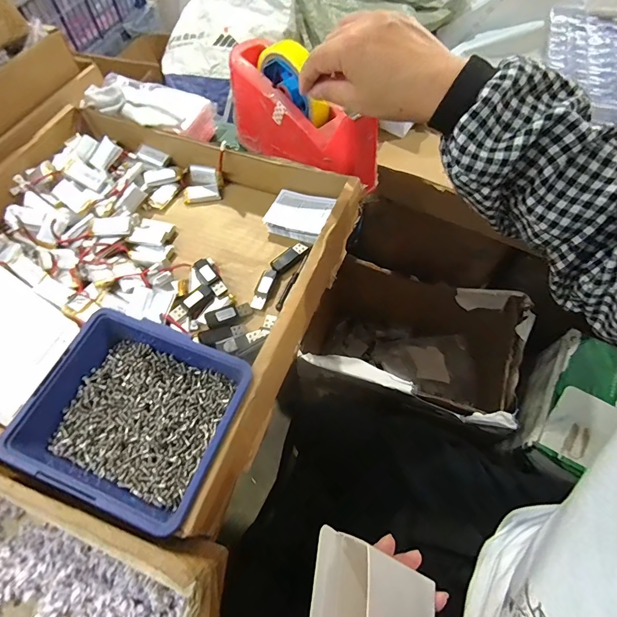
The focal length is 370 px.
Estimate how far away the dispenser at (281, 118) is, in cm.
41.4
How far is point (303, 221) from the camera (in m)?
0.400
